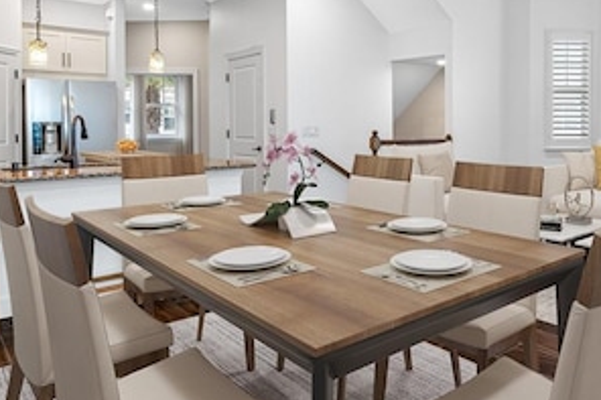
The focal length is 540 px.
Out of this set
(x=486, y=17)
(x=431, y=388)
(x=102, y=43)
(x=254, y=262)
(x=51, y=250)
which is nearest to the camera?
(x=51, y=250)

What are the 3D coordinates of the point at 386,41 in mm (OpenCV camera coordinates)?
(1024, -1887, 6152)

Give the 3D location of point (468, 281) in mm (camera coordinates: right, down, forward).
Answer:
(431, 207, 1350)

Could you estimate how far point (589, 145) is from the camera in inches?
223

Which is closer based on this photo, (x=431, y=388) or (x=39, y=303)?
(x=39, y=303)

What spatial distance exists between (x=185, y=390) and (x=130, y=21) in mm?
7842

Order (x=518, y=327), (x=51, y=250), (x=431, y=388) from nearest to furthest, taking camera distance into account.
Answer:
(x=51, y=250)
(x=518, y=327)
(x=431, y=388)

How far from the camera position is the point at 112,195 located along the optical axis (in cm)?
404

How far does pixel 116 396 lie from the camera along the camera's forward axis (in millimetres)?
1176

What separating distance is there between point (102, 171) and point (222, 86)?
3112 mm

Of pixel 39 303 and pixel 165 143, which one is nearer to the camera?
pixel 39 303

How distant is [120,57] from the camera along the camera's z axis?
7.23 meters

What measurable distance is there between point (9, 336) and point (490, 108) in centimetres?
470

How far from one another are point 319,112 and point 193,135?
3.35 m

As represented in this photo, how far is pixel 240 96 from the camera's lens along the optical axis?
21.0 ft

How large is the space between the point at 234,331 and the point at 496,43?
441 cm

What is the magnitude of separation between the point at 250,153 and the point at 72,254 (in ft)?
17.0

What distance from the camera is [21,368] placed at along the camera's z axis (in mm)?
1981

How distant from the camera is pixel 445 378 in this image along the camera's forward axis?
2.54 meters

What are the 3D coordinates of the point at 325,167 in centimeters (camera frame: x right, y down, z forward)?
(31, -37, 588)

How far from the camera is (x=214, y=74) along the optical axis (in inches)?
270

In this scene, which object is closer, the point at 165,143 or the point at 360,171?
the point at 360,171

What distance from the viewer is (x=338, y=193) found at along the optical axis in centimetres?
596
